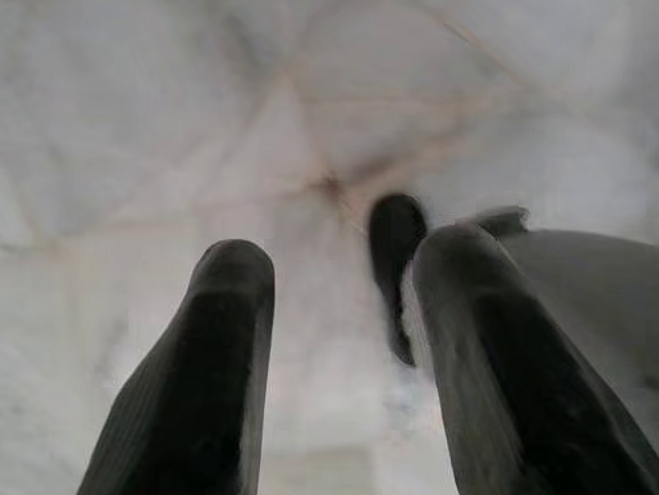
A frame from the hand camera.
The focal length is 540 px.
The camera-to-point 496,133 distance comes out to 0.609 metres.
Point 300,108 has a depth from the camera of 0.628 metres.
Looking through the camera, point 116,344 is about 0.684 metres away.
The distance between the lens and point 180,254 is 0.661 metres.
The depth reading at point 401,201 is 0.626 metres.
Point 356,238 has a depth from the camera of 0.639 metres.
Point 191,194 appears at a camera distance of 0.652 metres.
